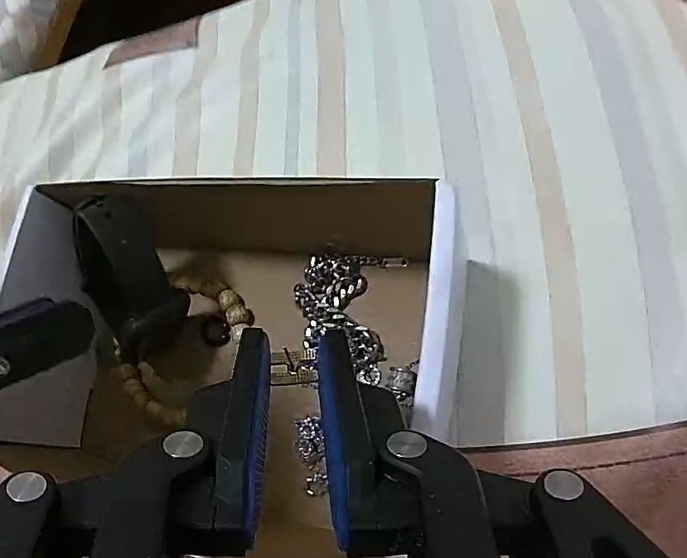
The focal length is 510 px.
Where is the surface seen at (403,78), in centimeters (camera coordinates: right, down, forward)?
(3.1, -9.7, 23.5)

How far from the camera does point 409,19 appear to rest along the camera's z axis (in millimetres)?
242

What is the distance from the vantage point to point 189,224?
0.21 metres

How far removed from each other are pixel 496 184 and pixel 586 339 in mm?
75

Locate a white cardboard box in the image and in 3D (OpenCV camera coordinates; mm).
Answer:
(441,299), at (25, 5, 130)

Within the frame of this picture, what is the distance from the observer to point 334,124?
24.0 cm

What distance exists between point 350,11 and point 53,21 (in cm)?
42.4

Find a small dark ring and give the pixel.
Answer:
(212, 332)

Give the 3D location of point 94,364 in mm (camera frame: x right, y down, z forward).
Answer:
(-124, 46, 235)

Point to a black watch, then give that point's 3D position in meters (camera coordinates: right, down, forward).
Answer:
(123, 265), at (-0.083, -0.004, 0.182)

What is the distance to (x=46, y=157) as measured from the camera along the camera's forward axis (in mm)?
291

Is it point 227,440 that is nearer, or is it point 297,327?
point 227,440

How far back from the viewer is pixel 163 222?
0.683 feet

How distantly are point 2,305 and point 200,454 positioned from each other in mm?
163

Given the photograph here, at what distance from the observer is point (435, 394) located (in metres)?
0.12

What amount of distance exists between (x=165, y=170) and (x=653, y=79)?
25.3cm

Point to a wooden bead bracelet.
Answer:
(142, 393)

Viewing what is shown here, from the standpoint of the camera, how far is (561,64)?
0.686ft

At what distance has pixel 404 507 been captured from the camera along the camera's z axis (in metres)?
0.07

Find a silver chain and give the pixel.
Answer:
(342, 305)

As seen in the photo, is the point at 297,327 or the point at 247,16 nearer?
the point at 297,327

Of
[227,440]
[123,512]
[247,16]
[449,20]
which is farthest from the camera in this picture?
[247,16]
